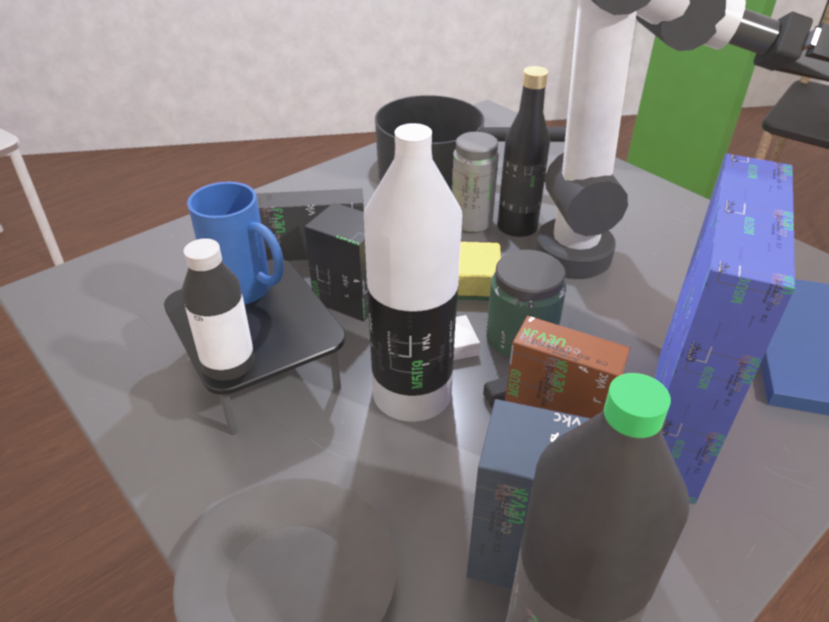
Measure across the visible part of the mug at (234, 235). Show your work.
Actual span: about 13.0 cm
Edge pixels: (211, 185), (262, 296)
Span in pixels = sqrt((262 - 211)^2 + (296 - 185)^2) = 122 px
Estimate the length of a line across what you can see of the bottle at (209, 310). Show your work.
Actual span: about 5.0 cm
Edge pixels: (188, 316), (243, 302)
Span in pixels = sqrt((243 - 188)^2 + (316 - 302)^2) = 57 px
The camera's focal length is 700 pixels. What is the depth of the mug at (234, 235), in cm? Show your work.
Depth = focal length * actual span / span in pixels = 700 * 13.0 / 122 = 74.6 cm
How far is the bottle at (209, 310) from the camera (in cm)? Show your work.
Depth = focal length * actual span / span in pixels = 700 * 5.0 / 57 = 61.4 cm
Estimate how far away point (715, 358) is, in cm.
55.7
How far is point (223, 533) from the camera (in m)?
0.628
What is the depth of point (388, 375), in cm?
70.9
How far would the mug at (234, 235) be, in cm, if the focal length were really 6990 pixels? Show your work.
Depth = focal length * actual span / span in pixels = 6990 * 13.0 / 122 = 744.8 cm
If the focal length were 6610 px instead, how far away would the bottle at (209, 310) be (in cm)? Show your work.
Depth = focal length * actual span / span in pixels = 6610 * 5.0 / 57 = 579.8 cm
